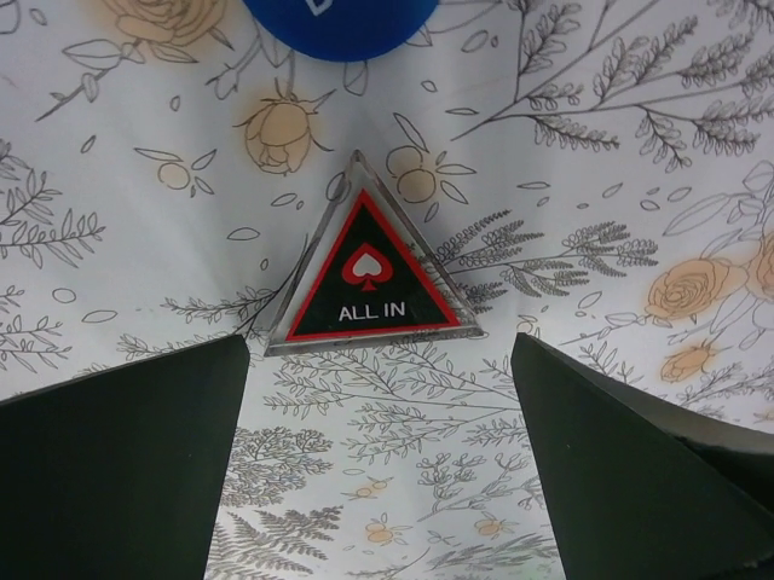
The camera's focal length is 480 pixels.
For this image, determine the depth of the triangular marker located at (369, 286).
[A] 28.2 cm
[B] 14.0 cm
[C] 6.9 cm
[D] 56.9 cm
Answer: B
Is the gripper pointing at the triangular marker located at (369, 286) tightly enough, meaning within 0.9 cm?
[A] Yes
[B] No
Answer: B
